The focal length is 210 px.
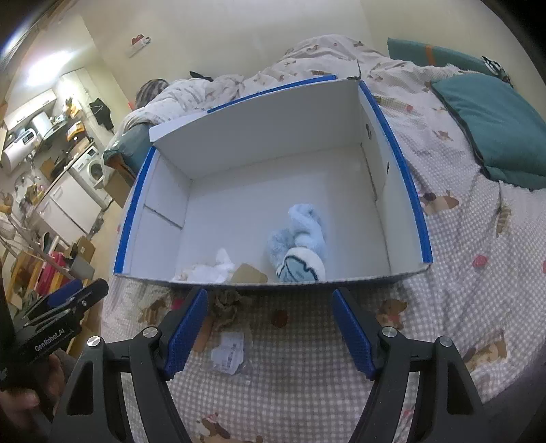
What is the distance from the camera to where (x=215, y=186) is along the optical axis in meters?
0.366

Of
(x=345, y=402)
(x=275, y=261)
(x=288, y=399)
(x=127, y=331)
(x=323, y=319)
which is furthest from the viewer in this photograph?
(x=127, y=331)

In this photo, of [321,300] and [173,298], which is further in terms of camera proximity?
[173,298]

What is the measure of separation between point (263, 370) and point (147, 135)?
783mm

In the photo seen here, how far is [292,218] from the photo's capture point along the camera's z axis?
0.228 m

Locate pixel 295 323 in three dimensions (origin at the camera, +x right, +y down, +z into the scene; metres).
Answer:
(0.027, 0.099, 0.224)

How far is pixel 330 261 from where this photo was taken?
0.248m

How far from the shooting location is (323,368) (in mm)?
170

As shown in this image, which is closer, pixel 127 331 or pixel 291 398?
pixel 291 398

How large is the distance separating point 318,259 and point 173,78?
180.8 centimetres

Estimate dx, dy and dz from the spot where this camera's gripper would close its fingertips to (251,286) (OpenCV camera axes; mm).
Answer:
(-16, 1, 24)

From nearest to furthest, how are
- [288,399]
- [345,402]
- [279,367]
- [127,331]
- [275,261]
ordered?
1. [345,402]
2. [288,399]
3. [279,367]
4. [275,261]
5. [127,331]

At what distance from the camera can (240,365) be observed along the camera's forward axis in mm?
199

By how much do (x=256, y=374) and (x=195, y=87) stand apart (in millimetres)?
1376

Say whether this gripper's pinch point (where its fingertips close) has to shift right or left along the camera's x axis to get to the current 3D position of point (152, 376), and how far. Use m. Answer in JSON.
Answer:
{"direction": "left", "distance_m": 0.040}

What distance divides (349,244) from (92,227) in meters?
2.879

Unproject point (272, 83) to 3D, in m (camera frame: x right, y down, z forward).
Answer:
(0.006, -0.769, 0.855)

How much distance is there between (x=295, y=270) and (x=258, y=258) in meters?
0.097

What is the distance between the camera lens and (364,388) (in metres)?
0.136

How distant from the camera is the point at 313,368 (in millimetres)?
176

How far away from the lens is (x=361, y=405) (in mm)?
126

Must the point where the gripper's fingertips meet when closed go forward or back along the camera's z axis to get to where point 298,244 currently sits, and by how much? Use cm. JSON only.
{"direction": "forward", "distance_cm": 8.6}

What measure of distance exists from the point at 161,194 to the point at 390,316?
1.207 ft

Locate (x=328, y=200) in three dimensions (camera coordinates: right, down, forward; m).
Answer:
(0.079, -0.049, 0.280)

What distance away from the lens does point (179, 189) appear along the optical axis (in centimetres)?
35.9

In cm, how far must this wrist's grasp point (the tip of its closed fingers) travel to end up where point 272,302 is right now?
13.0

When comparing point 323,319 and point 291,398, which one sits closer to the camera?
point 291,398
